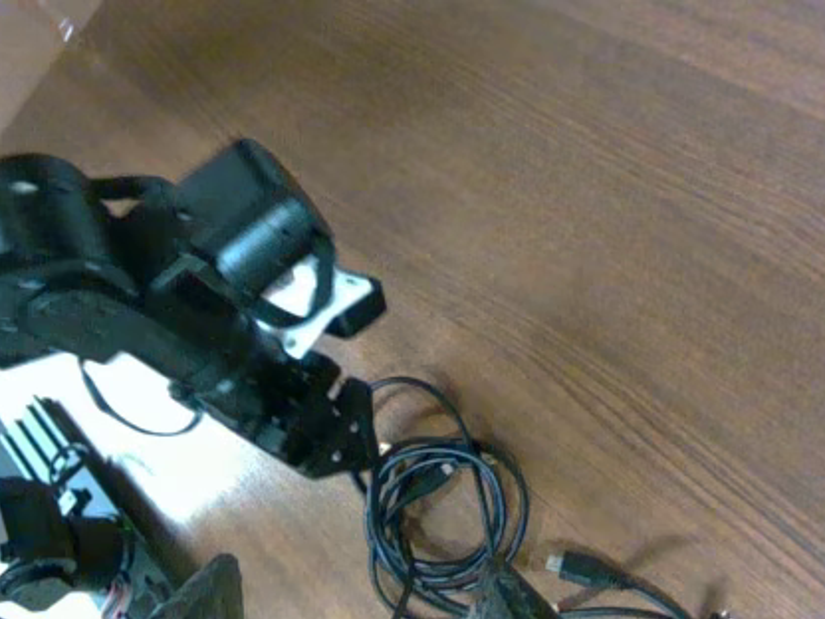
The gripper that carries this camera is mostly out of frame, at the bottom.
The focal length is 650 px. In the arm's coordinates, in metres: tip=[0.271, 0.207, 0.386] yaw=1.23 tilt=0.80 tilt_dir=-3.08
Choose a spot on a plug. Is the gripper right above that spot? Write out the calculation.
Plug: pixel (586, 568)
Going straight down, the gripper lands at: (573, 561)
Offset right in the image: about 0.008 m
Offset up in the image: about -0.005 m
Image right, in the arm's axes = (cos(yaw), sin(yaw)) = (cos(1.23), sin(1.23)) = (0.334, 0.942)
Image up, in the arm's axes = (-sin(yaw), cos(yaw)) = (-0.942, 0.334)
Move = offset right * image right + offset up * image up = 0.008 * (0.334, 0.942) + (-0.005) * (-0.942, 0.334) = (0.007, 0.006) m
New position = tip + move = (0.271, 0.207) + (0.007, 0.006) = (0.278, 0.213) m
Distance to move = sqrt(0.007^2 + 0.006^2) = 0.009 m
Lined up (within 0.02 m)? 0.009 < 0.02, so yes
